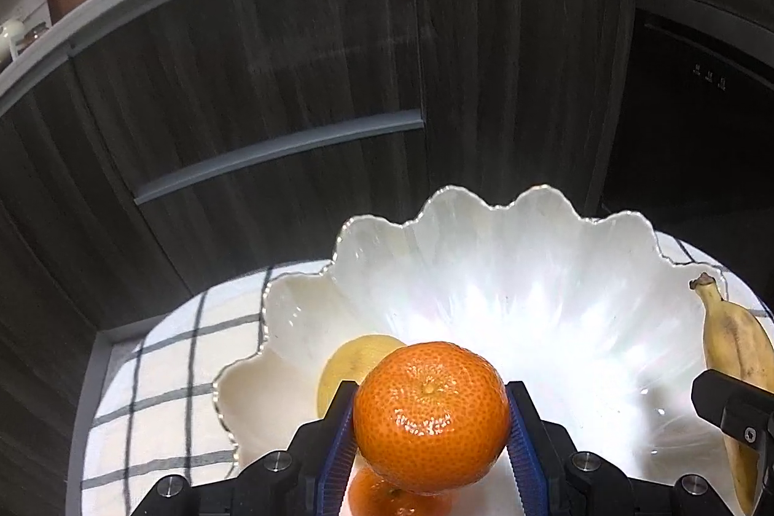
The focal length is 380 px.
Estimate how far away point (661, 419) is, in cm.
18.7
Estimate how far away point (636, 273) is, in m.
0.217
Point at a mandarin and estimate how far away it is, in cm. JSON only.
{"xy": [430, 410], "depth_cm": 9.2}
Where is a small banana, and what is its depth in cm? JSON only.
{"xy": [737, 347], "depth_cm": 10.3}
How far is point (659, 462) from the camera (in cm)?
17.2
